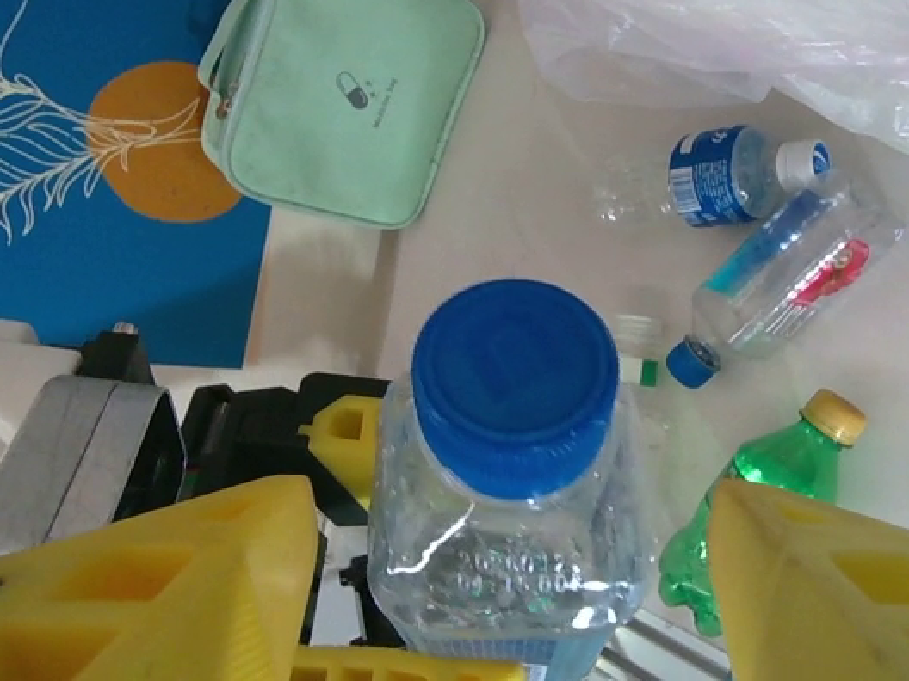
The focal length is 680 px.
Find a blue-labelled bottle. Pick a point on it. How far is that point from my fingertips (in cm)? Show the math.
Where the fingertips would meet: at (512, 510), depth: about 9.4 cm
Blue-labelled bottle: at (725, 174), depth: about 41.8 cm
Forward = object depth - fingertip depth = 41.8 - 9.4 = 32.4 cm
Right of the fingertips: about 13.6 cm
Down from the fingertips: about -9.2 cm
Straight-line distance = sqrt(forward^2 + right^2 + down^2) = sqrt(32.4^2 + 13.6^2 + (-9.2)^2) = 36.3 cm
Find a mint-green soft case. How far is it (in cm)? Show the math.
Pixel: (340, 61)
Edge pixels: (215, 34), (454, 122)
Apparent size = sqrt((454 - 215)^2 + (122 - 34)^2) = 255 px
True size: about 24.6 cm
Distance from the camera = focal length * true size / apparent size = 680 * 24.6 / 255 = 65.6 cm
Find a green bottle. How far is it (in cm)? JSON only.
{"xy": [794, 458], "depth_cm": 37.4}
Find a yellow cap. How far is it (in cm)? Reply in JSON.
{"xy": [828, 413], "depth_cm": 36.8}
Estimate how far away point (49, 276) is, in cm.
60.9
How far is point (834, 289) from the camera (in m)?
0.394
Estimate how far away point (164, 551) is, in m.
0.071
